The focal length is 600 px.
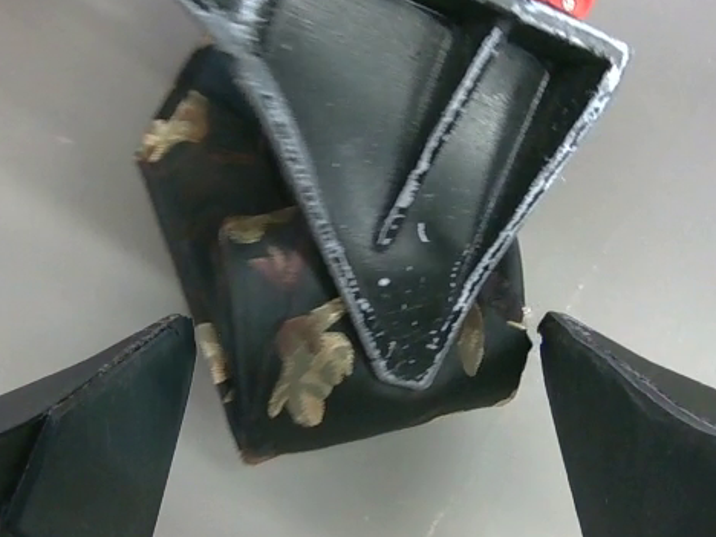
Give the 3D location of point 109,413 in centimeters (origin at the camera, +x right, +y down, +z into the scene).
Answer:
(-4.3, 2.5, 10.3)

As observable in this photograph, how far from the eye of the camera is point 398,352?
0.130 m

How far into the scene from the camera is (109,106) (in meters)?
0.193

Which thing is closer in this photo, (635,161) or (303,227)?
(303,227)

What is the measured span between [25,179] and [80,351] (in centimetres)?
5.8

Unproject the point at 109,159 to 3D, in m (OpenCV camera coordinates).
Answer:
(-0.080, -0.035, 0.192)

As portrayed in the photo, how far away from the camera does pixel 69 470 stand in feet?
0.297

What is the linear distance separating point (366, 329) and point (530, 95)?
56mm

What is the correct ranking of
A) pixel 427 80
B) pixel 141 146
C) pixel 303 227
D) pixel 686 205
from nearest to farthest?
pixel 427 80
pixel 303 227
pixel 141 146
pixel 686 205

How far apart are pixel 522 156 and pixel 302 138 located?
0.140 feet

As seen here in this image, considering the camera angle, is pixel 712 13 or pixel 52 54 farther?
pixel 712 13

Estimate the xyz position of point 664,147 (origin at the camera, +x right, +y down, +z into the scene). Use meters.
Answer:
(0.108, -0.043, 0.208)

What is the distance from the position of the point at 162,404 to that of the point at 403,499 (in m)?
0.091

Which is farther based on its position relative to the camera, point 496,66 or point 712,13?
point 712,13

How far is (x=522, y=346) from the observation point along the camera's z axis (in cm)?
14.9

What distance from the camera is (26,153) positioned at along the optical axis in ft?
0.622

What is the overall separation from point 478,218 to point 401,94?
30 mm

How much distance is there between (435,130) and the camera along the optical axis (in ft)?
0.354

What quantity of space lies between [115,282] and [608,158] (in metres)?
0.170

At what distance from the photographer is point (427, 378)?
5.42 inches

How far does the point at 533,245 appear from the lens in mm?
200

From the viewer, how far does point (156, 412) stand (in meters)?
0.126

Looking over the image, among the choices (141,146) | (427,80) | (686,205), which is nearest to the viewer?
(427,80)
